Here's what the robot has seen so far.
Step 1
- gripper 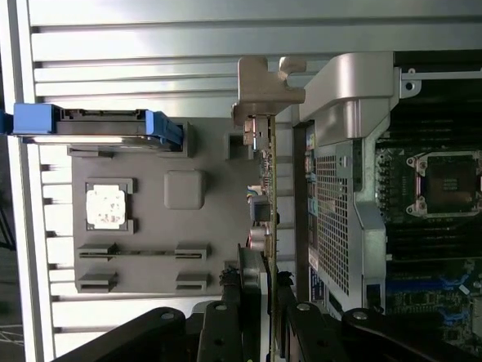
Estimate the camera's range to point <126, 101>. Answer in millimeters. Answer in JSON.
{"answer_mm": 378}
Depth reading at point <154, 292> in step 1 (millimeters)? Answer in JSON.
{"answer_mm": 379}
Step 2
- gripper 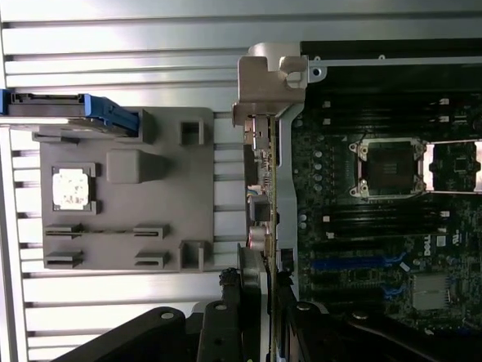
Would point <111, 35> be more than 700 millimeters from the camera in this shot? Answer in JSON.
{"answer": false}
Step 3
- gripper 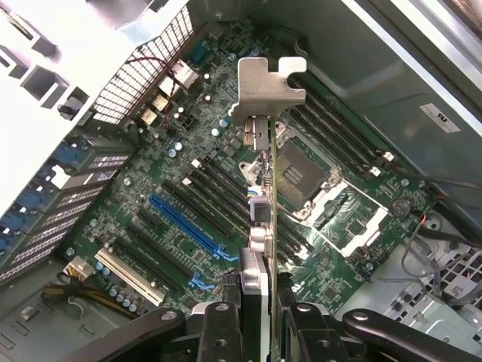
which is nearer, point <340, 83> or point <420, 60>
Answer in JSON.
{"answer": "point <420, 60>"}
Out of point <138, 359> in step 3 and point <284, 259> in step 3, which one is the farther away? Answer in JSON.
{"answer": "point <284, 259> in step 3"}
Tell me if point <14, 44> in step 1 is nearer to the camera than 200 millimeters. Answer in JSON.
{"answer": false}
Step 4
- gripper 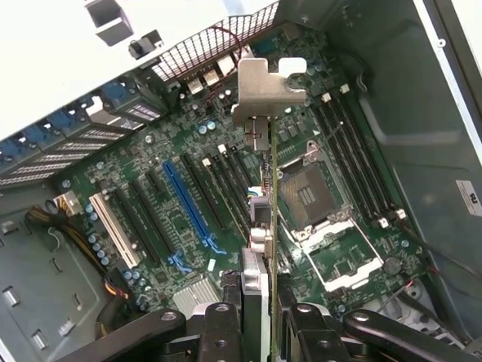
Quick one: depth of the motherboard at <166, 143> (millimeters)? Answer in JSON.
{"answer_mm": 336}
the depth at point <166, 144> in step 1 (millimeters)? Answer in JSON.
{"answer_mm": 282}
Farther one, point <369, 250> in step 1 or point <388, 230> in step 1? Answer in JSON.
{"answer": "point <388, 230> in step 1"}
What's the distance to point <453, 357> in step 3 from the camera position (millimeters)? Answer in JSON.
{"answer_mm": 85}
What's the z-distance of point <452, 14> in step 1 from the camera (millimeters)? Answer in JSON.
{"answer_mm": 382}
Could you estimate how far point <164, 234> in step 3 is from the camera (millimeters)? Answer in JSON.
{"answer_mm": 346}
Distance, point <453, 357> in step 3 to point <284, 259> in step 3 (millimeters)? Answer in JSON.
{"answer_mm": 264}
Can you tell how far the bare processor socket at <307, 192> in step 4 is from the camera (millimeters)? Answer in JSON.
{"answer_mm": 344}
